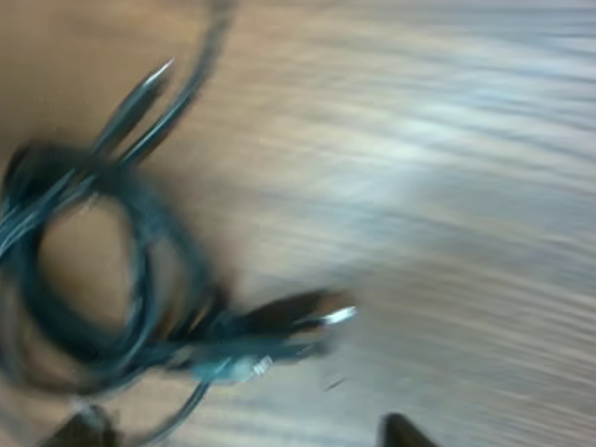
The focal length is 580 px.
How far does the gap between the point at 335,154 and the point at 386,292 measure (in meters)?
0.060

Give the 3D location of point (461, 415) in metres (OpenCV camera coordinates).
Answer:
(0.064, 0.076, 0.231)

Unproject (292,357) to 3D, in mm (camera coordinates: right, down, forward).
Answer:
(-3, 57, 246)

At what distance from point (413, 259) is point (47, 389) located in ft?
0.615

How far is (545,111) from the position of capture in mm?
219

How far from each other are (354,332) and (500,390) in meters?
0.059

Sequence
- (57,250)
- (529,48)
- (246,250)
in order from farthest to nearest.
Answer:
(57,250) > (246,250) > (529,48)

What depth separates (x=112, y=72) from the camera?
0.259 m

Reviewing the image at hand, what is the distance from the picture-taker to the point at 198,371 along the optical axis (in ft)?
0.776

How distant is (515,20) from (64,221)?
0.693 feet

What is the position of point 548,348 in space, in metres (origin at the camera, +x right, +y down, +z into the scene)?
(0.094, 0.047, 0.223)

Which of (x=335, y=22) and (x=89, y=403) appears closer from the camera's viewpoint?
(x=335, y=22)

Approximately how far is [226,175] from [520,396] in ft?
0.481

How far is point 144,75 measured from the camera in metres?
0.256

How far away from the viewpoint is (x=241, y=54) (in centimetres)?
24.5

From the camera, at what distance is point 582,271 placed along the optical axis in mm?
219

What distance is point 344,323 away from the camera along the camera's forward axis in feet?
0.788

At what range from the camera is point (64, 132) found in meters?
0.267

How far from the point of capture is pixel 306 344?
9.28 inches

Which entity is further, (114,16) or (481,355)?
(114,16)

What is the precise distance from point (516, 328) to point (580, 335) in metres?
0.022

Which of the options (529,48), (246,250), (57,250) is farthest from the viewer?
(57,250)

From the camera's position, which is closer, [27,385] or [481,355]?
[481,355]
